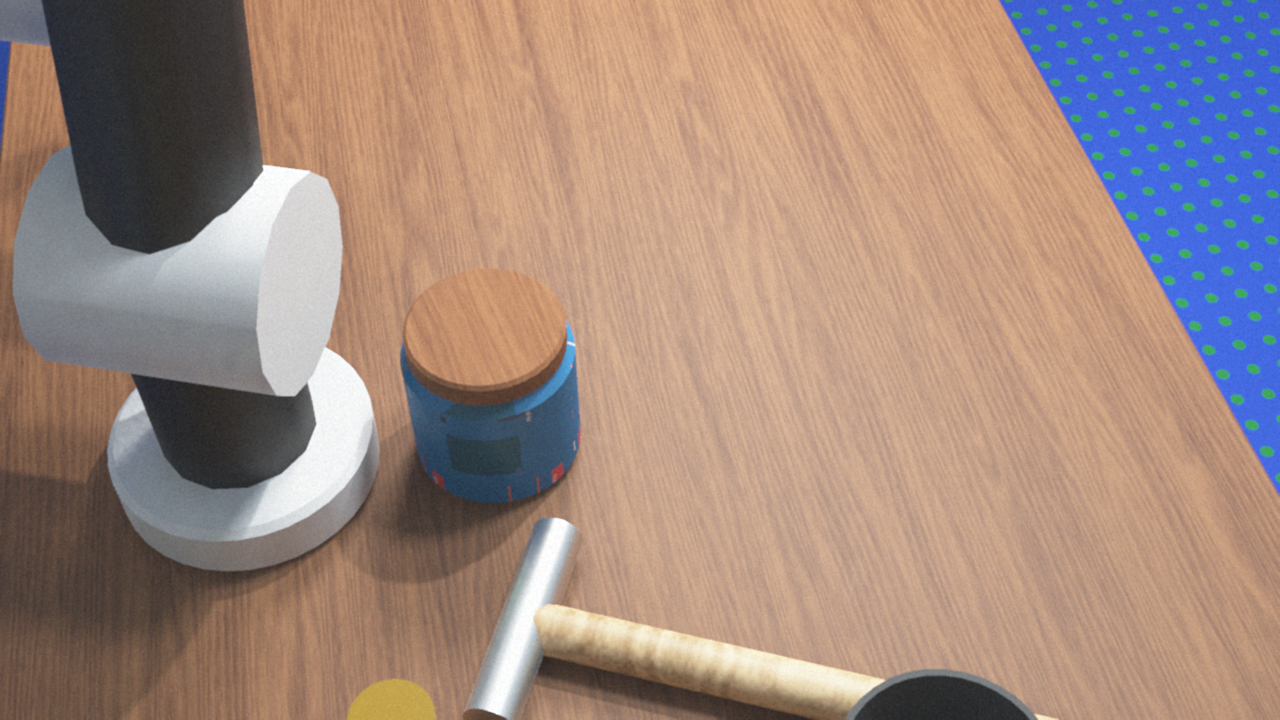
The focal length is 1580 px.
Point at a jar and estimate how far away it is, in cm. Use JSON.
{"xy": [491, 385], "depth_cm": 76.5}
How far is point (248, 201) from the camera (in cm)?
69.2
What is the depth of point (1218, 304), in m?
1.807
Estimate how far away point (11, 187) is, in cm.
99.9
